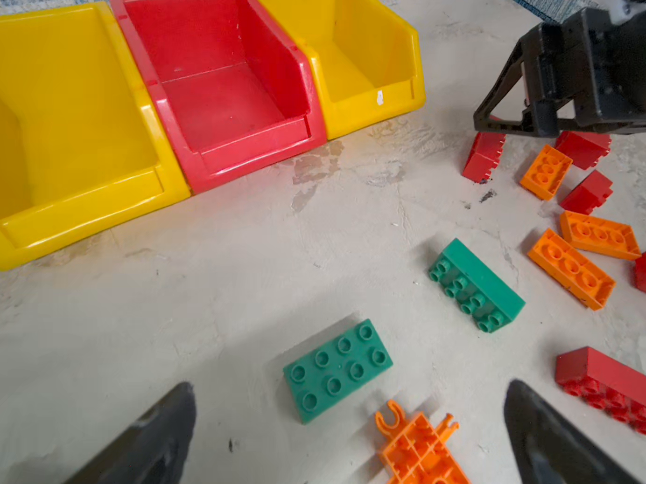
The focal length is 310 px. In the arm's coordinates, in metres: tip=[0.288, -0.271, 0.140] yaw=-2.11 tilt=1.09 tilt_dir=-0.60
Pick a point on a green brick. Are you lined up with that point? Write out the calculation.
Green brick: at (337, 370)
Where the gripper would land if lowered straight down: (323, 427)
Error right in the image ≈ 0.007 m
Error up in the image ≈ 0.026 m
Image right, in the arm's axes = (cos(yaw), sin(yaw)) = (cos(-2.11), sin(-2.11)) = (-0.513, -0.858)
Image up, in the arm's axes = (-sin(yaw), cos(yaw)) = (0.858, -0.513)
Move = error right × image right + error up × image up = 0.007 × (-0.513, -0.858) + 0.026 × (0.858, -0.513) = (0.019, -0.019) m
Target = tip + move = (0.288, -0.271) + (0.019, -0.019) = (0.307, -0.290) m
Length of the move = √(0.019² + (-0.019)²) = 0.027 m
Lined up (within 0.02 m)? 0.027 ≥ 0.02, so no
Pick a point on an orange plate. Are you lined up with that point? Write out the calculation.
Orange plate: at (427, 463)
Where the gripper would land if lowered straight down: (323, 427)
Error right in the image ≈ 0.058 m
Error up in the image ≈ -0.018 m
Image right, in the arm's axes = (cos(yaw), sin(yaw)) = (cos(-2.11), sin(-2.11)) = (-0.513, -0.858)
Image up, in the arm's axes = (-sin(yaw), cos(yaw)) = (0.858, -0.513)
Move = error right × image right + error up × image up = 0.058 × (-0.513, -0.858) + (-0.018) × (0.858, -0.513) = (-0.045, -0.041) m
Target = tip + move = (0.288, -0.271) + (-0.045, -0.041) = (0.243, -0.312) m
Length of the move = √((-0.045)² + (-0.041)²) = 0.061 m
Lined up (within 0.02 m)? 0.061 ≥ 0.02, so no
